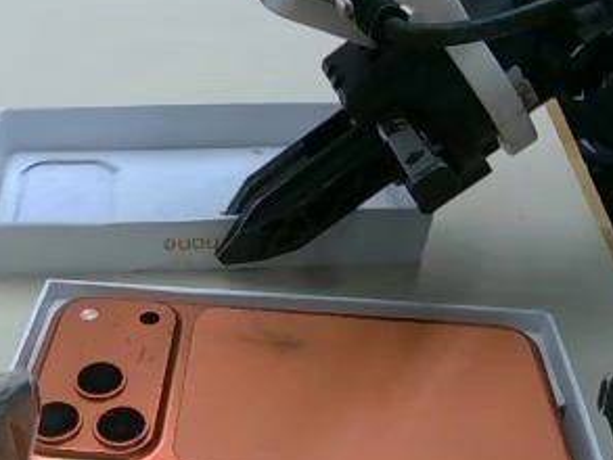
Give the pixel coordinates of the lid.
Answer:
[109,218]

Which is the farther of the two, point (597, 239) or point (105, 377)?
point (597, 239)

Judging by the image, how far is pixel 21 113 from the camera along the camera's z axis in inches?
14.98

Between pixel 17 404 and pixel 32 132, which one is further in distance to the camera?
pixel 32 132

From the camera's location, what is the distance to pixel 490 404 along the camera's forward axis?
263 mm

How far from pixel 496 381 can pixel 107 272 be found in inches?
6.01

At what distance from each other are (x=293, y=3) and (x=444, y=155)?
7.7 cm

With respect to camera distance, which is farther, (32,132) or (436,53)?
(32,132)

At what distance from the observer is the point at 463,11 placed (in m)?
0.271

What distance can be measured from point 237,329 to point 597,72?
0.149 m

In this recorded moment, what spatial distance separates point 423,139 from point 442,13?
0.043 metres

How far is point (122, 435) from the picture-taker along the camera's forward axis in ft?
0.768

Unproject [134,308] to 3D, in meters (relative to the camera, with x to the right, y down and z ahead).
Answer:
(-0.060, 0.027, 0.283)

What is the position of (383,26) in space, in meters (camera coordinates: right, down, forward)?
(0.021, -0.057, 0.247)

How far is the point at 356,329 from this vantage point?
287 millimetres

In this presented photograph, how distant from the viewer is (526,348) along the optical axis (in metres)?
0.287

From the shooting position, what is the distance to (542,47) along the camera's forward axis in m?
0.290

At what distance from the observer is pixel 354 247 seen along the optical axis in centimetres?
33.5
